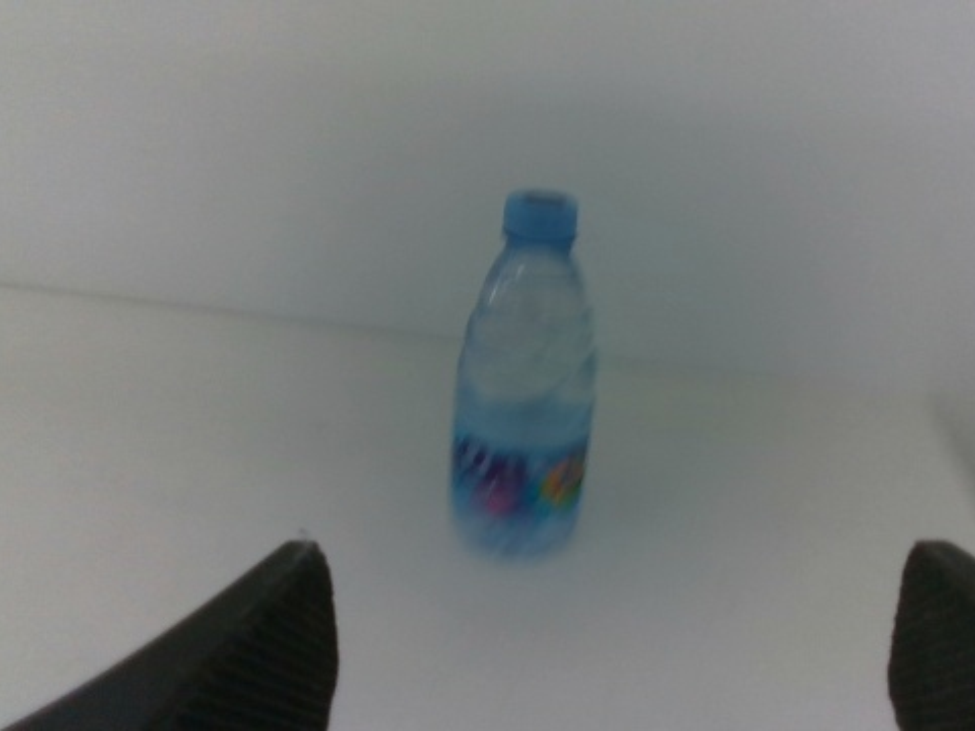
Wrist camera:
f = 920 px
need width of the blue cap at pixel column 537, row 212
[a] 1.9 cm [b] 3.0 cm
[b] 3.0 cm
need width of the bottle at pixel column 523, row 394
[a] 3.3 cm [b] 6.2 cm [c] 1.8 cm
[b] 6.2 cm
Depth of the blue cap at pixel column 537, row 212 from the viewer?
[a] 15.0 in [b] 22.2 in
[a] 15.0 in
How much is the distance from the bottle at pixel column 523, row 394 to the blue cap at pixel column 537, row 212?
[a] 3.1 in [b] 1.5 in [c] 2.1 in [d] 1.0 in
[a] 3.1 in
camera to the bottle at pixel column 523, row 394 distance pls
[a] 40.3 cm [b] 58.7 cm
[a] 40.3 cm
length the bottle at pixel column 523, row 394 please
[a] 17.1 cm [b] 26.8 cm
[a] 17.1 cm
